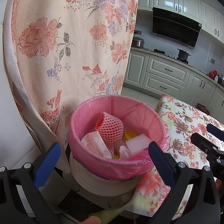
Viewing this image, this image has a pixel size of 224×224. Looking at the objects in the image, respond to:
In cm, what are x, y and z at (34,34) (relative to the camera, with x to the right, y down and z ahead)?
(-15.0, -15.6, 12.5)

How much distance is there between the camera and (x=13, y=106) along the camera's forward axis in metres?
0.143

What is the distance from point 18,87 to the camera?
128mm

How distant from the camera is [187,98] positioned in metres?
1.522

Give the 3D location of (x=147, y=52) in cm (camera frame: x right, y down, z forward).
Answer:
(59.3, -97.2, 147.0)

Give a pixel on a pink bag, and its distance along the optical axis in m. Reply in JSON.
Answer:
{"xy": [87, 160], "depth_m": 0.187}

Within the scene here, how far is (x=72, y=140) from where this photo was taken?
20.1 cm

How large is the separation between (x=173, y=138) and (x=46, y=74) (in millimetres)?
423

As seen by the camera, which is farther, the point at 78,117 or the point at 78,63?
the point at 78,63

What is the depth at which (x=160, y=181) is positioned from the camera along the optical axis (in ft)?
0.680

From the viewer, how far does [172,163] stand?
68 millimetres

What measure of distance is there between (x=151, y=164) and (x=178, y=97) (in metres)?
1.833

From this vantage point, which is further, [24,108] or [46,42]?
[24,108]

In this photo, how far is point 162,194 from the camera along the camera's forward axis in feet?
0.583

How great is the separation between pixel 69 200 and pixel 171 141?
771 mm

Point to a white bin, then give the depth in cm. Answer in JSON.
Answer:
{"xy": [105, 186], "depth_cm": 30.1}

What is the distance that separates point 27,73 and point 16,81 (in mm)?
54

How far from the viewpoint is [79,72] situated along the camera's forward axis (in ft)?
1.111
